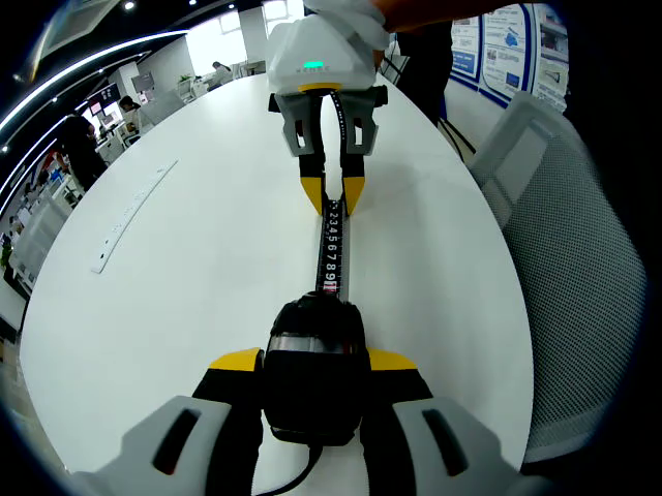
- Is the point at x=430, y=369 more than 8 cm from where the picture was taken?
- Yes
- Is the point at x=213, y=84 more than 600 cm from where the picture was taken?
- No
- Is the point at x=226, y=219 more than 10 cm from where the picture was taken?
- Yes
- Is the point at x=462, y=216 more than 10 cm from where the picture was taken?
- Yes
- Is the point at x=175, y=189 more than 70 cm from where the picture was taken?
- No
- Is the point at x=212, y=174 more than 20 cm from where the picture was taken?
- Yes
